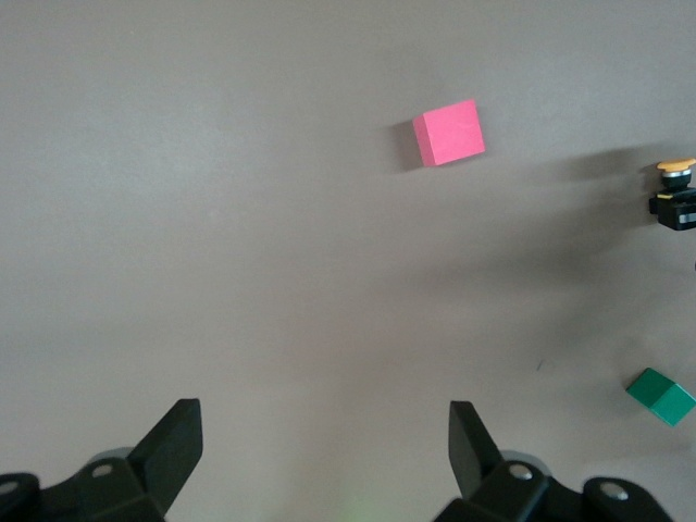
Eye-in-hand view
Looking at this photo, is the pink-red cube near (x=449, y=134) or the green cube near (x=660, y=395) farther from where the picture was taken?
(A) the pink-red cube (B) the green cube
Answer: B
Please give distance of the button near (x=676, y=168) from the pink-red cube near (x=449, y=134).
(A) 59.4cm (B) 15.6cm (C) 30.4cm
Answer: C
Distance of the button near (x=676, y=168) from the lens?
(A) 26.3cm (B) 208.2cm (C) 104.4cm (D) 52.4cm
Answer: D
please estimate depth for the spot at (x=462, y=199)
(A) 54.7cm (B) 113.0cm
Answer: A
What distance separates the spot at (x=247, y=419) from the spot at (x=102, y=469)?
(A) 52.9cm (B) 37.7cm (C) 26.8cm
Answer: A
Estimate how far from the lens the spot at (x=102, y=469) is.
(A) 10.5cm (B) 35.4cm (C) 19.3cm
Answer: A
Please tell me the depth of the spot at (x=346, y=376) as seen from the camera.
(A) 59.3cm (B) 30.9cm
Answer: A
